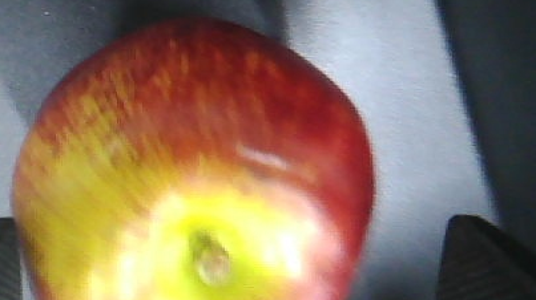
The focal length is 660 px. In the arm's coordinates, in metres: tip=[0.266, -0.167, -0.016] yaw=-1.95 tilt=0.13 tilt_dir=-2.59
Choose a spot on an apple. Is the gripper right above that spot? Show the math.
Apple: at (193, 197)
Spot straight below the gripper: (227, 270)
Offset right in the image ~ -0.007 m
Offset up in the image ~ 0.017 m
Image right, in the arm's axes = (cos(yaw), sin(yaw)) = (cos(-1.95), sin(-1.95)) = (-0.370, -0.929)
Image up, in the arm's axes = (-sin(yaw), cos(yaw)) = (0.929, -0.370)
Move = offset right * image right + offset up * image up = -0.007 * (-0.370, -0.929) + 0.017 * (0.929, -0.370) = (0.018, 0.000) m
Target = tip + move = (0.266, -0.167) + (0.018, 0.000) = (0.284, -0.167) m
Length of the move = sqrt(0.018**2 + 0.000**2) = 0.018 m
Lined up (within 0.02 m)? 0.018 < 0.02, so yes
